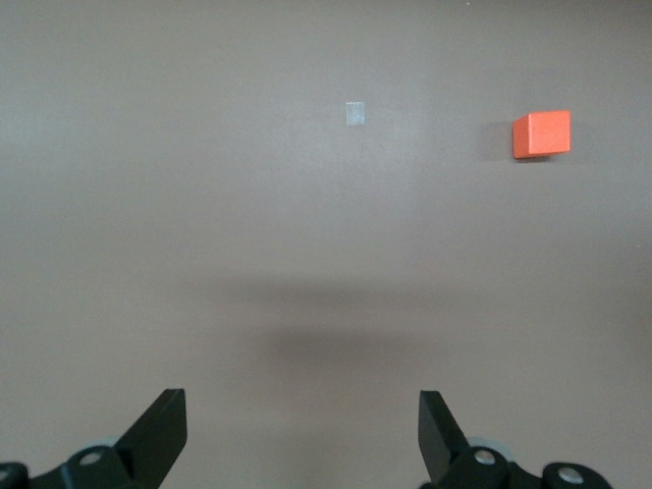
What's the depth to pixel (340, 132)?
53.3 centimeters or so.

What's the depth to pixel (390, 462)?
58.4 centimeters or so.

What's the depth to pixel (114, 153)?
55.2 centimeters or so.

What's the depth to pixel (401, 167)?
53.4 centimeters or so.

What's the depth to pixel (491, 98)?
51.8 centimeters or so.

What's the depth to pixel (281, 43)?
52.3 centimeters or so.

